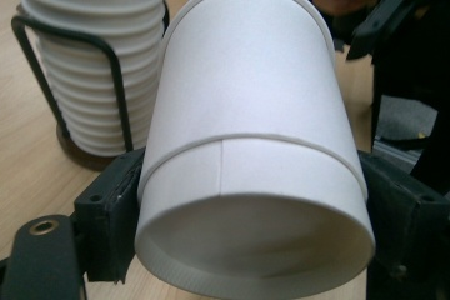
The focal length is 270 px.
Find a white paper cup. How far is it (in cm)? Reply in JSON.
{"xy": [274, 241], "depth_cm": 7.5}
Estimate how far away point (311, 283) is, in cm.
8.2
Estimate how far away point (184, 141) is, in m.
0.064
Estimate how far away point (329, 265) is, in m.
0.078
